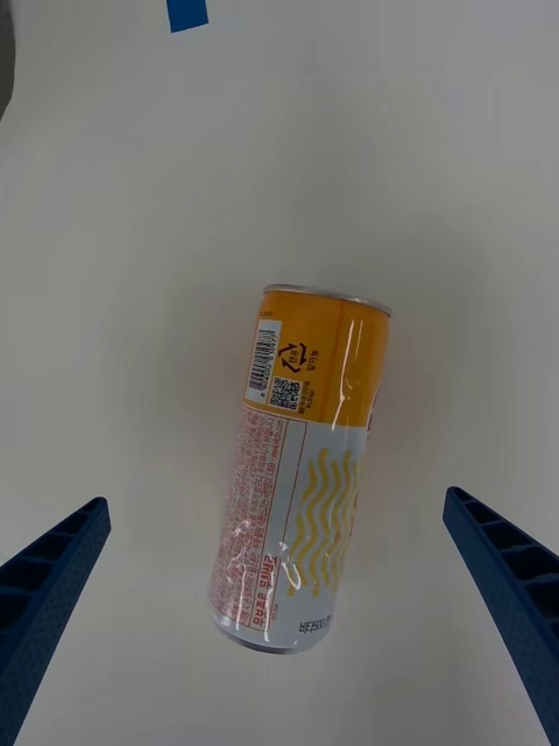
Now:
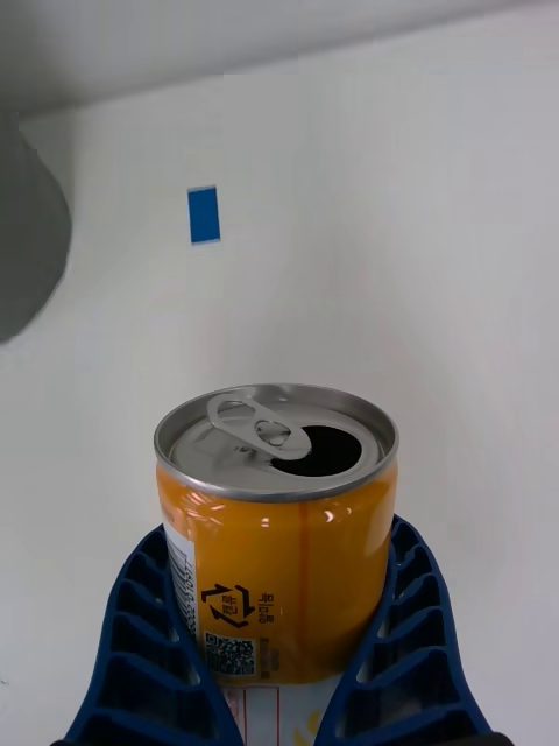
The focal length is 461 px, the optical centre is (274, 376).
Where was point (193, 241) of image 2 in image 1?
[174, 31]
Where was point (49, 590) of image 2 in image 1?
[45, 466]
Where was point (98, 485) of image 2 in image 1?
[87, 345]
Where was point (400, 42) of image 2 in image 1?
out of view
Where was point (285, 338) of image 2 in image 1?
[302, 146]
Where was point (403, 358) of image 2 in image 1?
[454, 160]
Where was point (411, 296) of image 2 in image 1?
[464, 77]
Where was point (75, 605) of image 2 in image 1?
[76, 480]
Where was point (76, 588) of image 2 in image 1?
[75, 462]
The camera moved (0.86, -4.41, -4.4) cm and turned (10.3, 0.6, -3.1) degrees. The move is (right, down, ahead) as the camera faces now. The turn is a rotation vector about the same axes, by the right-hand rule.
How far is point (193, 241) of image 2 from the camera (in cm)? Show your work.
Match in image 1: (174, 31)
Lens distortion: too large to triangulate
Estimated depth ≈ 28.9 cm
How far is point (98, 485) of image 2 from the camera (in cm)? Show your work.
Match in image 1: (87, 345)
Lens distortion: small
With the camera's turn undone = (87, 345) rotated by (-10.3, -0.6, 3.1) degrees = (81, 418)
Disparity in y = 418 - 485 = -67 px
Pixels from centre = 418 - 376 = 42 px
Depth = (focal length * move down - pixels from centre * move ahead) / disparity = (461 * (-4.41) - 42 * (-4.4)) / (-67) = (-2033.01 - (-184.8)) / (-67) = -1848.21 / (-67) = 27.6 cm
